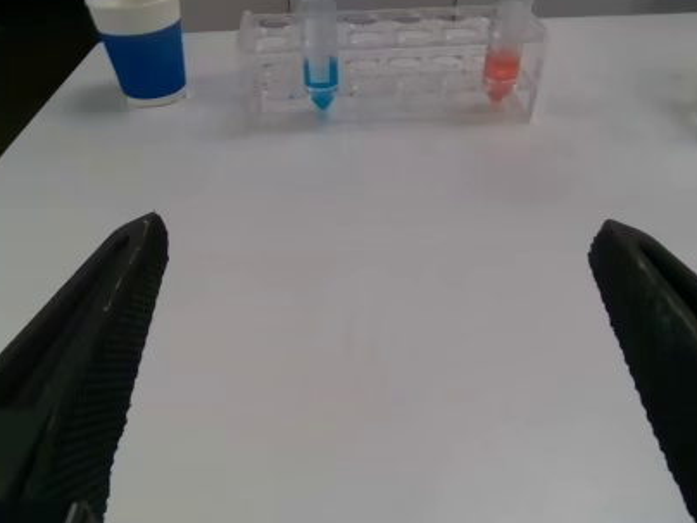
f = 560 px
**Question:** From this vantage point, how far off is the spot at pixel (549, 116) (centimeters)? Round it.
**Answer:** About 47 centimeters.

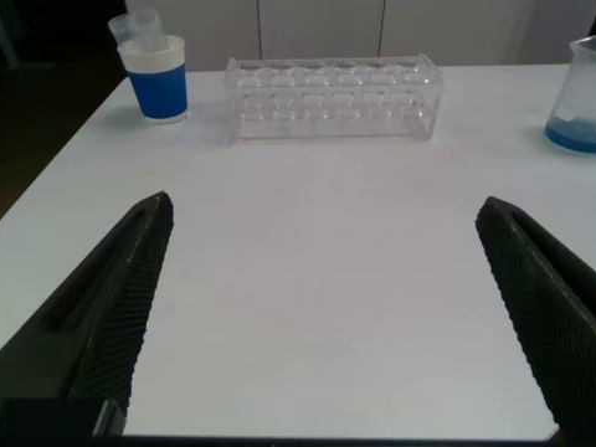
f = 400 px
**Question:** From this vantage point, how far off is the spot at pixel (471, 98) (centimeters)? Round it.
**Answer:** About 56 centimeters.

